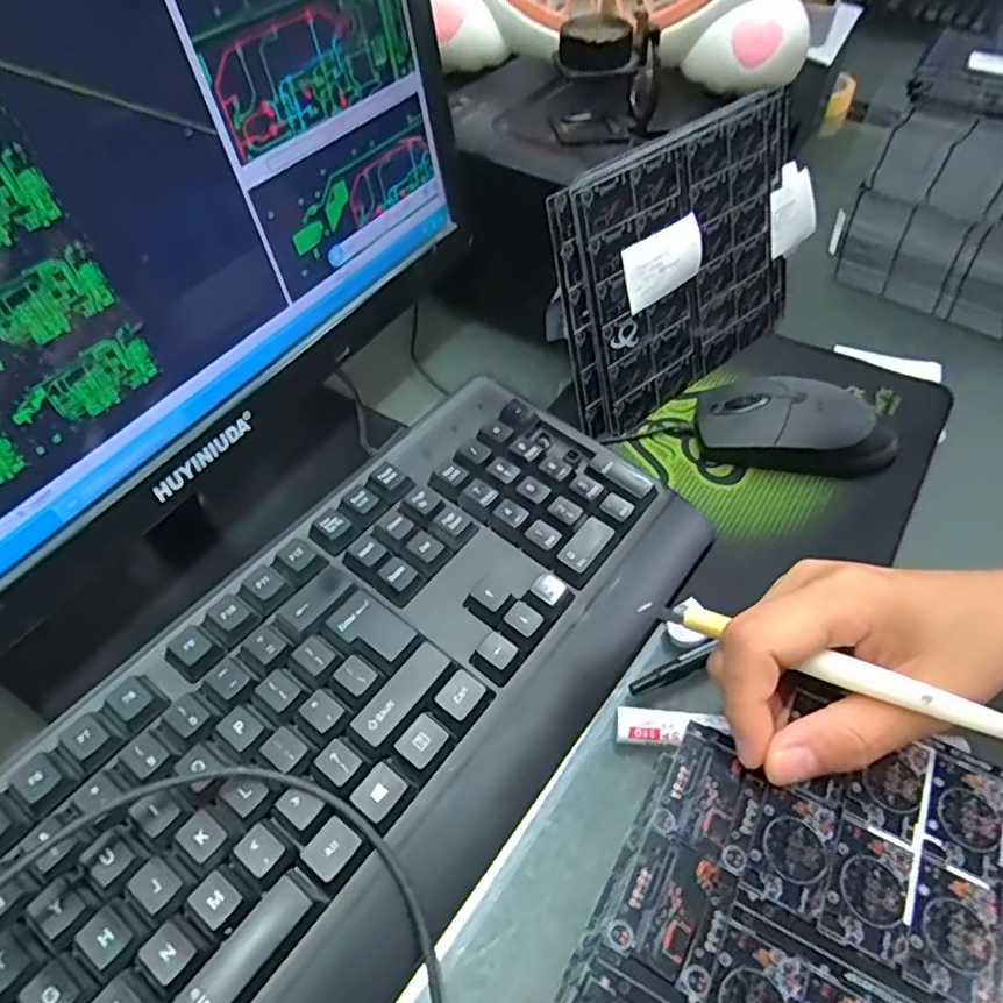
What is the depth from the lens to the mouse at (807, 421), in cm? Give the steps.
Edges: (695, 412), (897, 438)
Physical size across the view ≈ 11.8 cm
Size in pixels = sqrt((897 - 695)^2 + (438 - 412)^2) = 204 px
Focal length ≈ 680 px
Depth = focal length * physical size / size in pixels = 680 * 11.8 / 204 = 39.3 cm
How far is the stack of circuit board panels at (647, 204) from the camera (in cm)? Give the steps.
Edges: (783, 91), (590, 435)
Physical size across the view ≈ 23.8 cm
Size in pixels = sqrt((783 - 590)^2 + (435 - 91)^2) = 394 px
Depth = focal length * physical size / size in pixels = 680 * 23.8 / 394 = 41.1 cm
